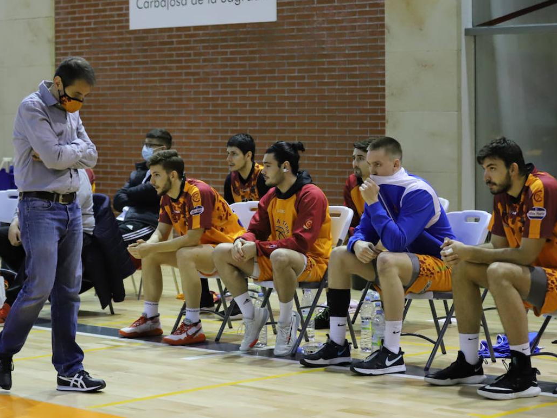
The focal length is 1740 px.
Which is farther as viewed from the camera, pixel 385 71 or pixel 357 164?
pixel 385 71

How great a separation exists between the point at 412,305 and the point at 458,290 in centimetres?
609

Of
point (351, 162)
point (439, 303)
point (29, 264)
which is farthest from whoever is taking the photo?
point (351, 162)

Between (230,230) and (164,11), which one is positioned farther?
(164,11)

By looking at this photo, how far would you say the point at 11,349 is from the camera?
334 inches

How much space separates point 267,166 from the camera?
1075cm

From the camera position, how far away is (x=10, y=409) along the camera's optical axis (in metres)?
8.10

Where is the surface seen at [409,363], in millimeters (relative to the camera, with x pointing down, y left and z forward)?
(898, -764, 10115)

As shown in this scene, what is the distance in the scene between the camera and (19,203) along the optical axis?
27.5 ft

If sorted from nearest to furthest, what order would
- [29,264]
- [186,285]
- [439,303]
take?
[29,264] → [186,285] → [439,303]

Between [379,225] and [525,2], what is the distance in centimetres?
758

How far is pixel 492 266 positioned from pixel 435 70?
8532 mm

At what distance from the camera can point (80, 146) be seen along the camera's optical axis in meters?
8.36

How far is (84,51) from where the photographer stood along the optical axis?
20882 millimetres

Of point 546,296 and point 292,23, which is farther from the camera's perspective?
point 292,23

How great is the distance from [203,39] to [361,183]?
723 centimetres

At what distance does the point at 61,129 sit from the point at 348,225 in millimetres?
3183

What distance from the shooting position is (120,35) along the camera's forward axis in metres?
20.4

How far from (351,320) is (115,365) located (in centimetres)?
250

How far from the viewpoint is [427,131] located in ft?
55.5

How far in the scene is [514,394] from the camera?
827 centimetres

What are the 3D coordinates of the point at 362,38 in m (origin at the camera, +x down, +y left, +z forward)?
(-1.72, -0.84, 17.57)

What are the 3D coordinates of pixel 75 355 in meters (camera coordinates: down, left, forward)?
(0.73, 1.01, 8.64)
